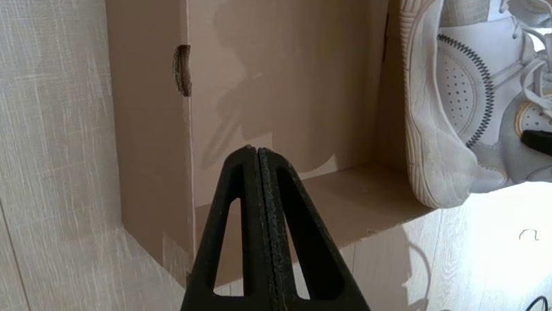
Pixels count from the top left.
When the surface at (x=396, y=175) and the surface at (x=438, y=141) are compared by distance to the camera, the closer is the surface at (x=438, y=141).
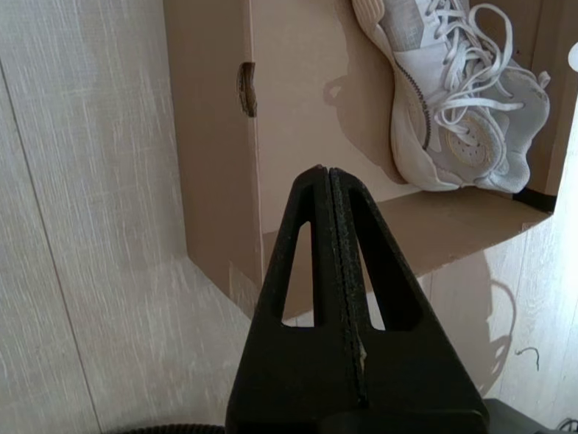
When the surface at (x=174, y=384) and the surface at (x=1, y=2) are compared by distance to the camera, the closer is the surface at (x=1, y=2).
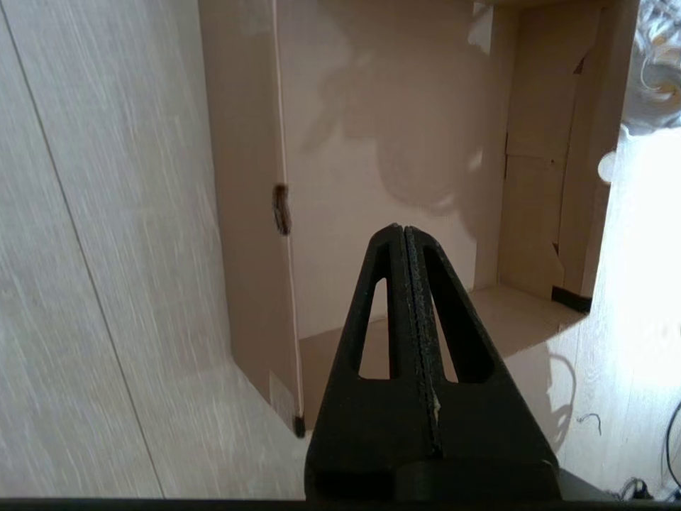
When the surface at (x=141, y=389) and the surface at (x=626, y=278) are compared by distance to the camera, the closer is the surface at (x=141, y=389).
